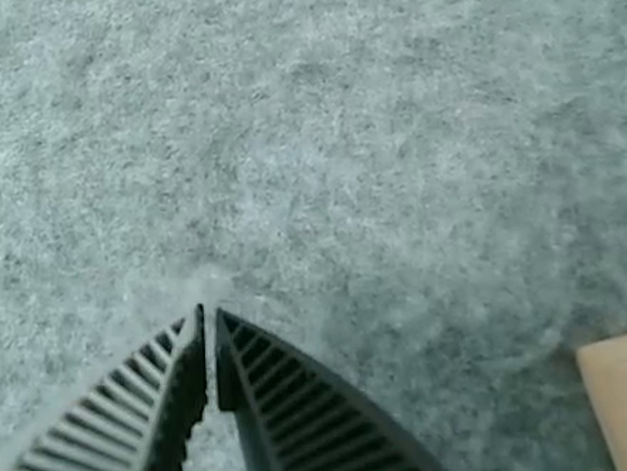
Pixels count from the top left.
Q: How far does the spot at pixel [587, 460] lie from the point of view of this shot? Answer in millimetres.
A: 138 millimetres
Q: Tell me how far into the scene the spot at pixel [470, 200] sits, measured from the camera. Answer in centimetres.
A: 16.3 centimetres
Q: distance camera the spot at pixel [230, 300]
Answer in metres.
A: 0.168 metres
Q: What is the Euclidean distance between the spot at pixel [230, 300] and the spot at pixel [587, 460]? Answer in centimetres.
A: 8.9 centimetres
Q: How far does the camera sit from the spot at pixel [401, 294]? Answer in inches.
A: 6.2 inches
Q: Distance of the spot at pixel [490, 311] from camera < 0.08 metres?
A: No
